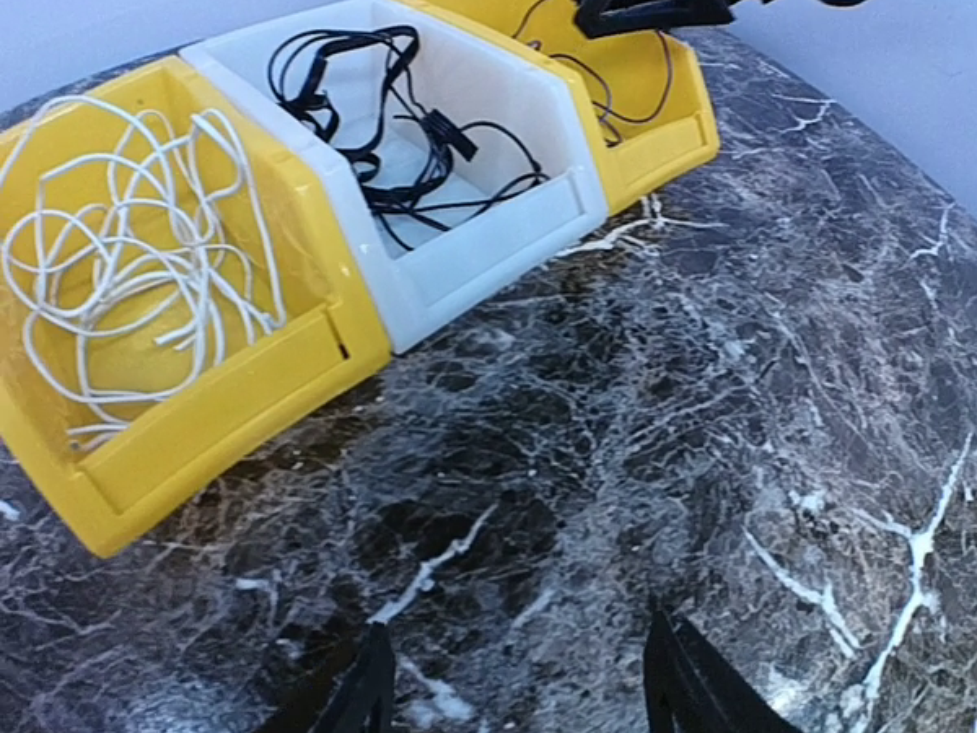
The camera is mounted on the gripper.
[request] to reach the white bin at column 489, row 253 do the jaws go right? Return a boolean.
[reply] false
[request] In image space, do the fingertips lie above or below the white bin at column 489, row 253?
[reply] In the picture, the fingertips are below the white bin at column 489, row 253.
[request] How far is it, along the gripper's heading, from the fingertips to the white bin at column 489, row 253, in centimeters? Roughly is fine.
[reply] The white bin at column 489, row 253 is 14 cm ahead.
